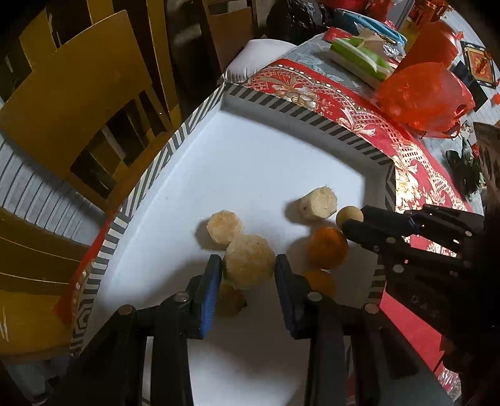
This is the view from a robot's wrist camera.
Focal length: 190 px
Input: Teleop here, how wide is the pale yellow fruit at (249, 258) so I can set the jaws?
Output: 0.030 m.
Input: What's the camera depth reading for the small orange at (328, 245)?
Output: 0.140 m.
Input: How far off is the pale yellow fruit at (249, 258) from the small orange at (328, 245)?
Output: 0.070 m.
